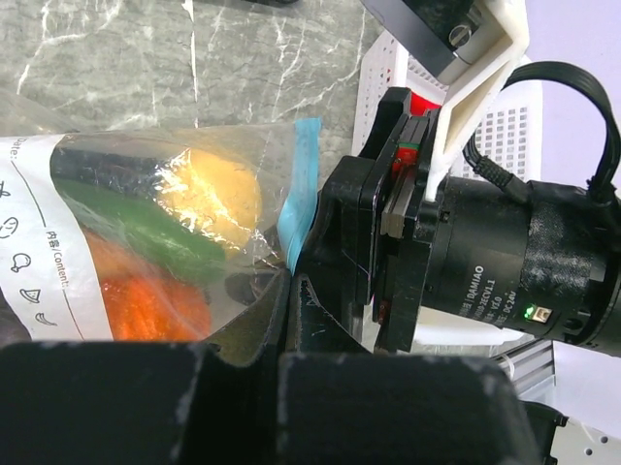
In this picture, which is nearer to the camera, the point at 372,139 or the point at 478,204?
the point at 478,204

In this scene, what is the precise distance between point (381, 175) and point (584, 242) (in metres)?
0.07

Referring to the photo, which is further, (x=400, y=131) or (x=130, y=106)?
(x=130, y=106)

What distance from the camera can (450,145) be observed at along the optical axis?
4.45 inches

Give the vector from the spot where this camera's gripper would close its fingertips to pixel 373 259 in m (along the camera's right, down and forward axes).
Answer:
(0.027, -0.010, -0.021)

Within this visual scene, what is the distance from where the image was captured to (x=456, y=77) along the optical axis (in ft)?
0.36

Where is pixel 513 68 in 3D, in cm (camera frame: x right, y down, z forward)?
(5.4, -4.4, 10.0)

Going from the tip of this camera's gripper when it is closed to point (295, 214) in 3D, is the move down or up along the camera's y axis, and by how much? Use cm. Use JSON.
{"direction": "up", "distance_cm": 2.6}

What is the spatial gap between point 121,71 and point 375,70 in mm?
249

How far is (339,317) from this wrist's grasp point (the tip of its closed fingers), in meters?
0.02

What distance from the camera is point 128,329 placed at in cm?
19.6

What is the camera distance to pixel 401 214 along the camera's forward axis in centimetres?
11.1

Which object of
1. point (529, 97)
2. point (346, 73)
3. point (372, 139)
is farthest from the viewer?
point (529, 97)

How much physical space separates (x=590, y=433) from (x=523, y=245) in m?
0.40

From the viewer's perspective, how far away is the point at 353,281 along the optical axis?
0.14 meters

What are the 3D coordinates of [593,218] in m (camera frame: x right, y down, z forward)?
(0.097, -0.006, 0.129)

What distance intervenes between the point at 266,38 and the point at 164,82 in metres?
0.12

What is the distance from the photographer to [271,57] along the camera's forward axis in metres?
0.38

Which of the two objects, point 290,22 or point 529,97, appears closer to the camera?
point 290,22

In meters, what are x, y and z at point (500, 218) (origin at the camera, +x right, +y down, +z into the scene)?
(0.067, -0.006, 0.133)

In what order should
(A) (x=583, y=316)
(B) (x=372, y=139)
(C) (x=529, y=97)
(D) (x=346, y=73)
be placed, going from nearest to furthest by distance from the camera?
(A) (x=583, y=316) → (B) (x=372, y=139) → (D) (x=346, y=73) → (C) (x=529, y=97)

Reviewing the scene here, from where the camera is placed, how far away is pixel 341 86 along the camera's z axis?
43.2 cm

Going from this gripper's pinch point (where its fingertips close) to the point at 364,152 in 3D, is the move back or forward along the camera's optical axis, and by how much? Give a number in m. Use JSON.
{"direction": "forward", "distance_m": 0.022}

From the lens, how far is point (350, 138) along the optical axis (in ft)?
1.44

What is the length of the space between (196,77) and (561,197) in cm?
30.6

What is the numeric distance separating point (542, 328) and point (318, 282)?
83 mm

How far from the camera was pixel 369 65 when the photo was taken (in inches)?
16.70
